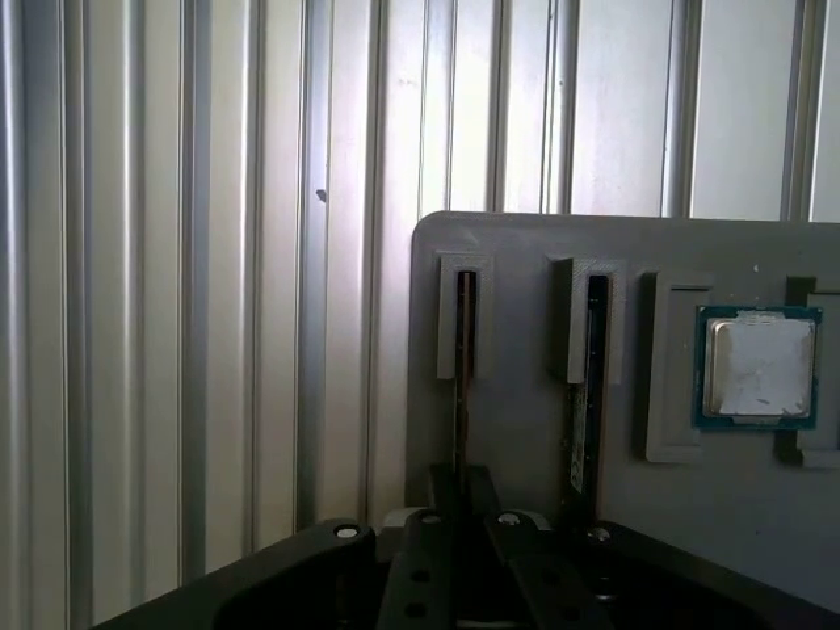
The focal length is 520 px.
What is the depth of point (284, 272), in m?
0.169
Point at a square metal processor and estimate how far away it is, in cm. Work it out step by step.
Location: (756, 353)
Endpoints: (756, 427), (759, 309)
Size in the image = sqrt((759 - 756)^2 + (427 - 309)^2) = 118 px
True size: about 3.5 cm
Distance from the camera = focal length * true size / size in the image = 520 * 3.5 / 118 = 15.4 cm
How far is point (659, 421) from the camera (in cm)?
15.4
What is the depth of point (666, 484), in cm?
16.5
